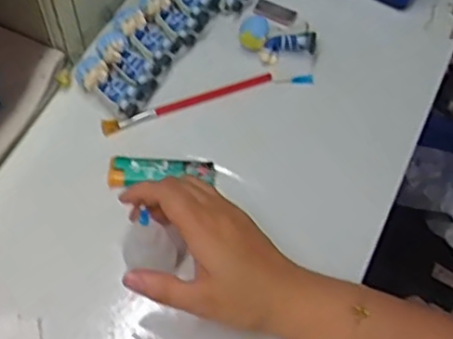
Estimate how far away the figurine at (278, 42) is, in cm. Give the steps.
Endpoints: (238, 31), (315, 54)
True size ~ 6.7 cm
Size in the image = sqrt((315 - 238)**2 + (54 - 31)**2) = 80 px
Focal length ~ 610 px
Depth = focal length * true size / size in the image = 610 * 6.7 / 80 = 51.1 cm
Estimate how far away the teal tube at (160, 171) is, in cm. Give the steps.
Endpoints: (108, 172), (215, 171)
True size ~ 8.1 cm
Size in the image = sqrt((215 - 108)**2 + (172 - 171)**2) = 107 px
Depth = focal length * true size / size in the image = 610 * 8.1 / 107 = 46.2 cm
